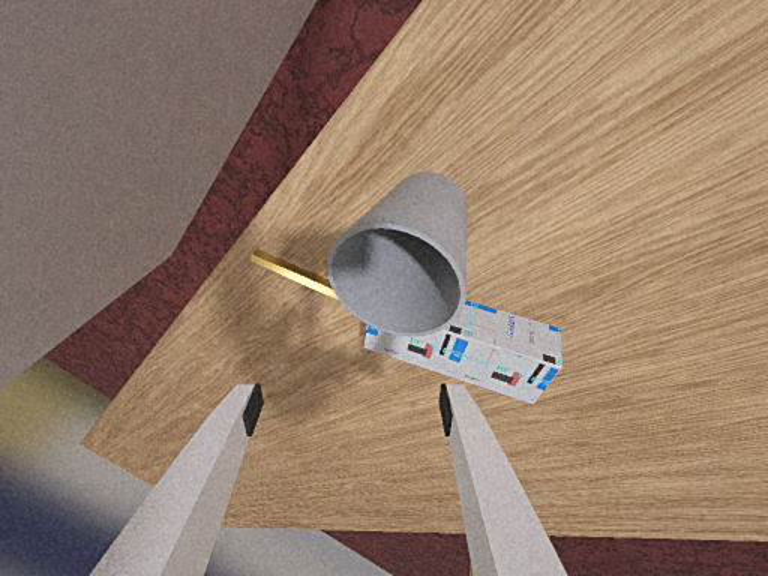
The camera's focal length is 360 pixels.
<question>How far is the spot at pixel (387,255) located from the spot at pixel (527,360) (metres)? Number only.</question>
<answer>0.14</answer>
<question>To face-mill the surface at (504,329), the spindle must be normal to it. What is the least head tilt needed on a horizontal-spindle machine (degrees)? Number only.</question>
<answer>0</answer>
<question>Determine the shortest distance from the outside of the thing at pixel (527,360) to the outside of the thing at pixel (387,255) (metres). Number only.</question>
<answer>0.04</answer>
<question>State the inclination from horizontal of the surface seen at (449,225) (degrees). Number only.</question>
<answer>82</answer>
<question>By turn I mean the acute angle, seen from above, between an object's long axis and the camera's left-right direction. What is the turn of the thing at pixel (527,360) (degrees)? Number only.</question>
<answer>7</answer>
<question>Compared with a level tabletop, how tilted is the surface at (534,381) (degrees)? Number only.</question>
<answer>0</answer>
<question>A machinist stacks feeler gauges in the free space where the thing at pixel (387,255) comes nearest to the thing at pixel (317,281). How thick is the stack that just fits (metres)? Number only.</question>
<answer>0.09</answer>
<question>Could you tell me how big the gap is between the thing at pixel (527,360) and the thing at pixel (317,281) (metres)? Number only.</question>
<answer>0.02</answer>
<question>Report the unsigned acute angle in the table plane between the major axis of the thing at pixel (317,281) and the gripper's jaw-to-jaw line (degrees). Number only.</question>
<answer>15</answer>
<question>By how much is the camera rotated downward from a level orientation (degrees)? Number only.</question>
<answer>45</answer>
